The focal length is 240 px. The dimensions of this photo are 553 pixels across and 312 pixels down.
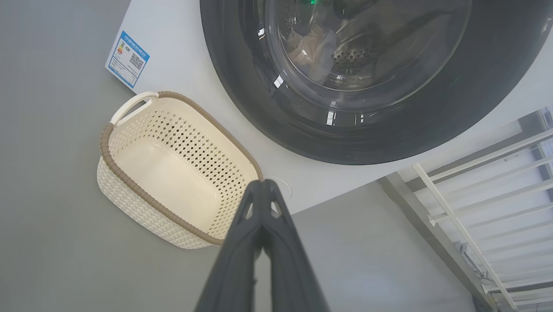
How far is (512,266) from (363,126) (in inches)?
73.51

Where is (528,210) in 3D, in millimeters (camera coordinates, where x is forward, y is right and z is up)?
(1231, 1309, -282)

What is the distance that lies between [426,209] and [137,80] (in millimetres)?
1587

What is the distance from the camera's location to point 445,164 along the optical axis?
1.257m

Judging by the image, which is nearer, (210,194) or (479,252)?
(210,194)

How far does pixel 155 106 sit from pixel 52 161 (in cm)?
18.4

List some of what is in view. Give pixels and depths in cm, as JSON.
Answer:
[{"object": "white railing", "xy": [454, 219], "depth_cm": 137.7}, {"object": "door", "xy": [493, 71], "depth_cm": 31.0}]

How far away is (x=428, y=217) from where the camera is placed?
1421mm

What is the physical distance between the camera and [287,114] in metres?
0.420

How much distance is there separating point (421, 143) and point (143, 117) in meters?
0.482

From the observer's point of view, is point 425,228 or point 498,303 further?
point 498,303

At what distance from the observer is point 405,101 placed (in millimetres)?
377

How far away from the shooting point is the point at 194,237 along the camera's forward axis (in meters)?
0.388

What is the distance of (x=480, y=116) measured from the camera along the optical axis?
33.9cm

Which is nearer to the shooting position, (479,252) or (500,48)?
(500,48)

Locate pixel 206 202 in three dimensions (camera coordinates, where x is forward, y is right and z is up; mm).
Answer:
(547, -159, -106)

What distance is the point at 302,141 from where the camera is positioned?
43.5 centimetres

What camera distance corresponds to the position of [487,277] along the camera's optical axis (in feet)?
5.218
